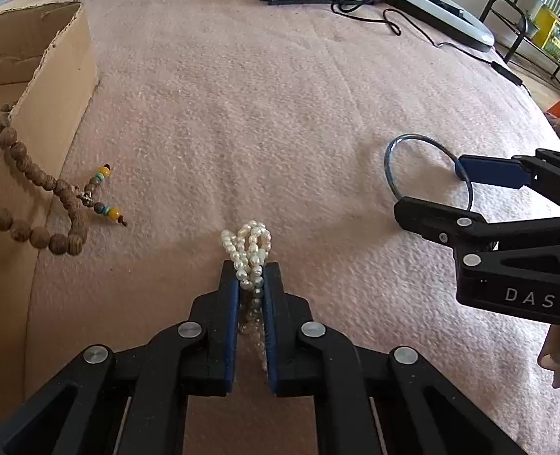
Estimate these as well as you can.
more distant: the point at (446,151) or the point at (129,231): point at (446,151)
